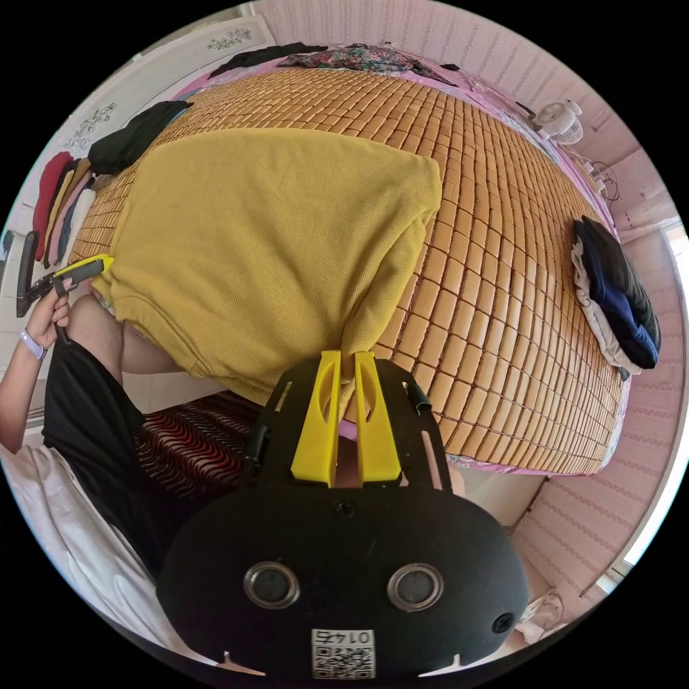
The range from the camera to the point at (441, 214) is 19.4 cm.
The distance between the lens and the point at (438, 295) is 19.4 cm.
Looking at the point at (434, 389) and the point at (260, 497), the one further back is the point at (434, 389).
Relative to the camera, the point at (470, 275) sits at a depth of 19.4 cm.
